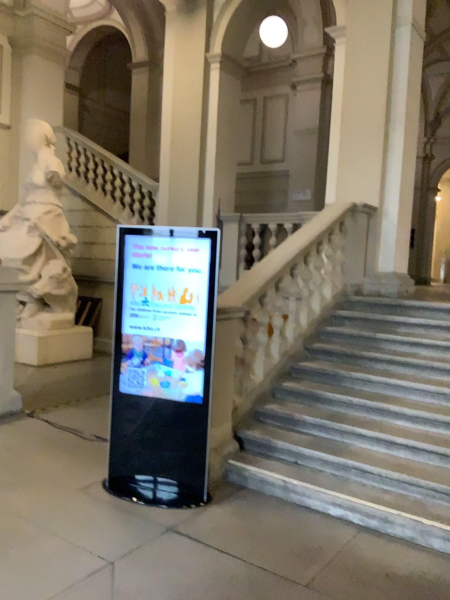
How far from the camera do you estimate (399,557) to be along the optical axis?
9.85ft

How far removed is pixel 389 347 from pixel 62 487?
3.02m

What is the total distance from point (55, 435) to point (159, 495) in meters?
1.53

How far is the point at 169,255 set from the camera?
3.60m

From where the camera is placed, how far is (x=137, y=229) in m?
3.69

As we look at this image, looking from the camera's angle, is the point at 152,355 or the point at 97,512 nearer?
the point at 97,512

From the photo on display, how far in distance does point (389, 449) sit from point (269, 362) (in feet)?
4.37

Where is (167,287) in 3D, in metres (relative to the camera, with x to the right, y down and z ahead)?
(-0.39, -0.08, 3.60)

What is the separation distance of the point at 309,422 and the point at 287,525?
3.55 ft

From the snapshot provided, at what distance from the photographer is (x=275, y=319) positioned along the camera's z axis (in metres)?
4.78

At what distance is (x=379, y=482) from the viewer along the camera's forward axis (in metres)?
3.55

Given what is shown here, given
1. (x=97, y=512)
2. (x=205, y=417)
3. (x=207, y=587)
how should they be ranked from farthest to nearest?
1. (x=205, y=417)
2. (x=97, y=512)
3. (x=207, y=587)

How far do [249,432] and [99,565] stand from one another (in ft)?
5.79

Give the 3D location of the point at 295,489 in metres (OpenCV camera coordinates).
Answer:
(0.47, 1.28, 3.60)

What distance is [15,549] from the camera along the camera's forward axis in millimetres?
2850

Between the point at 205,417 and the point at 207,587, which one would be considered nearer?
the point at 207,587

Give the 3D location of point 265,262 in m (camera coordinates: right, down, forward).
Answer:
(0.35, -0.33, 4.70)

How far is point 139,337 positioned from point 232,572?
160cm

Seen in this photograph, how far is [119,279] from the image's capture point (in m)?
3.69

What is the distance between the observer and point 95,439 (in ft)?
15.0

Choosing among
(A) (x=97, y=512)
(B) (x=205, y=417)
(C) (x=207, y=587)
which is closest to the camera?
(C) (x=207, y=587)

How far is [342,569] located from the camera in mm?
2855
